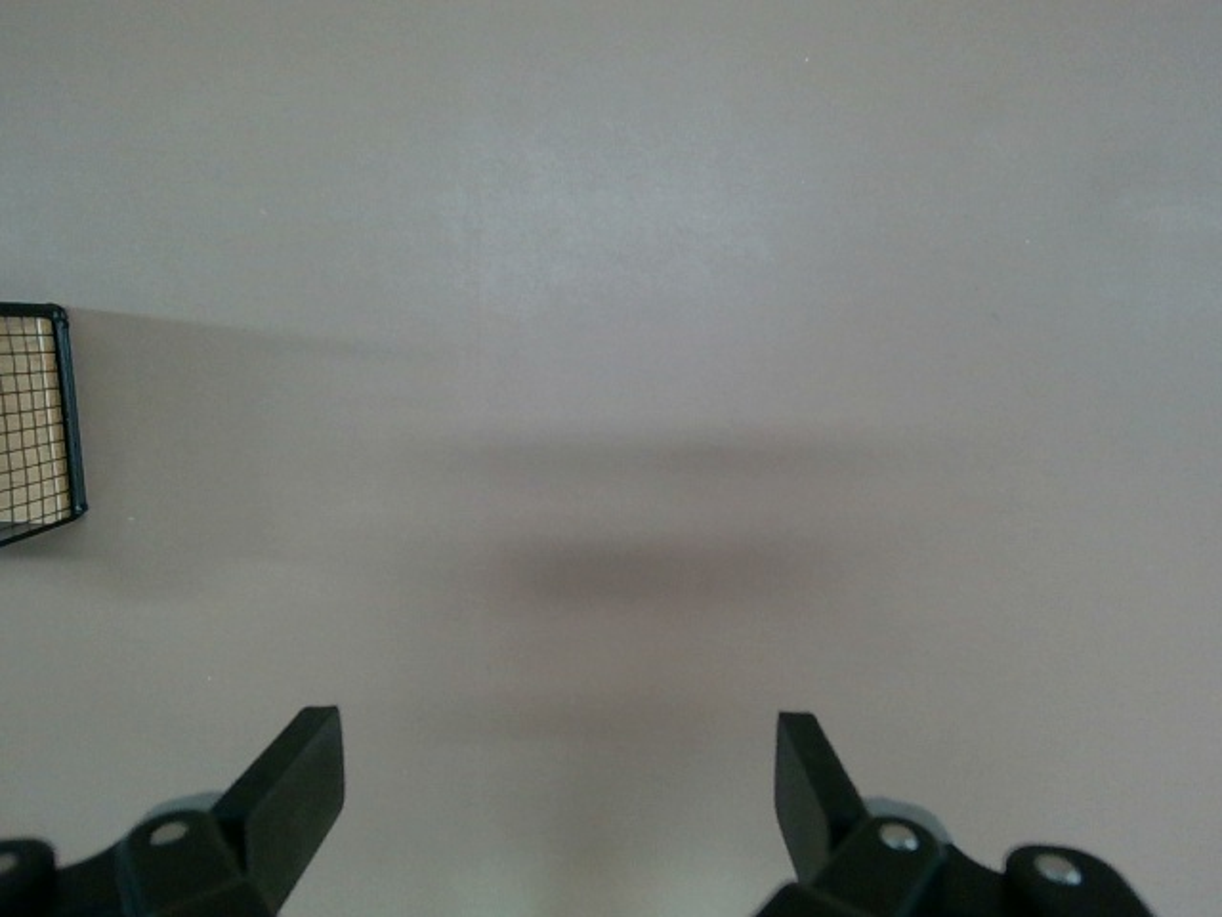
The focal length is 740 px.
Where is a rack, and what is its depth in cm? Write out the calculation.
Location: (39, 419)
Edges: (43, 304), (43, 532)
Size in the image = 532 - 304 = 228 px
Real size ≈ 16.3 cm
Distance = focal length × real size / size in the image = 740 × 16.3 / 228 = 52.9 cm
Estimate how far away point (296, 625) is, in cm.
57.5
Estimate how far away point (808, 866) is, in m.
0.126
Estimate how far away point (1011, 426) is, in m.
0.544
